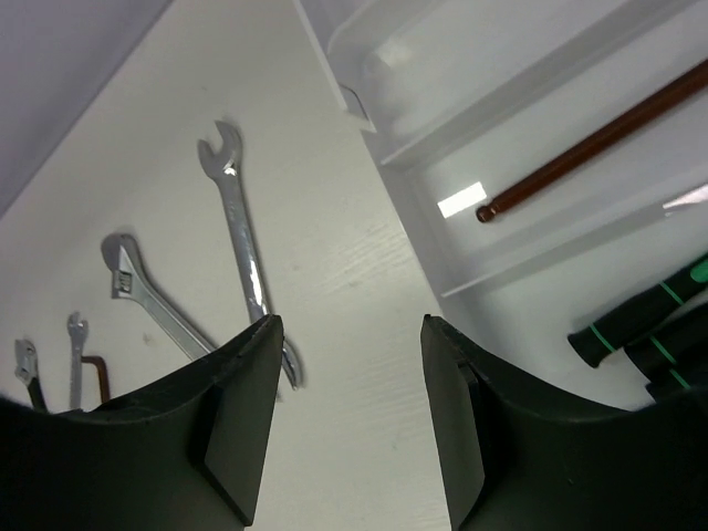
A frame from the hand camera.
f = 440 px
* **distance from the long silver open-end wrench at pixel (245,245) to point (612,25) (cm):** 27
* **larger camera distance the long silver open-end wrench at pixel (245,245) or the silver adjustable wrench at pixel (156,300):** silver adjustable wrench
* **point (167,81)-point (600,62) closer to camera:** point (600,62)
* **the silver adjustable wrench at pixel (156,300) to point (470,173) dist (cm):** 30
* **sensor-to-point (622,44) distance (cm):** 20
